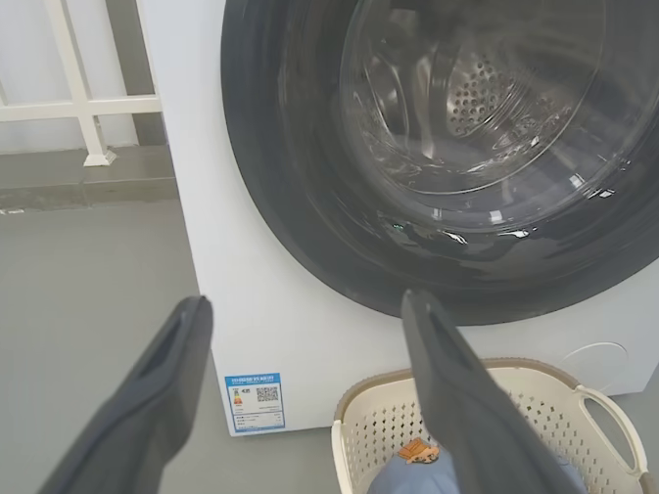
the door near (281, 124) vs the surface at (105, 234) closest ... the door near (281, 124)
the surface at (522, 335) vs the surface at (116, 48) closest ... the surface at (522, 335)
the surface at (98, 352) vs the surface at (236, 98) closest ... the surface at (236, 98)
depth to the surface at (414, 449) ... 0.57 meters
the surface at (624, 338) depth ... 0.63 meters
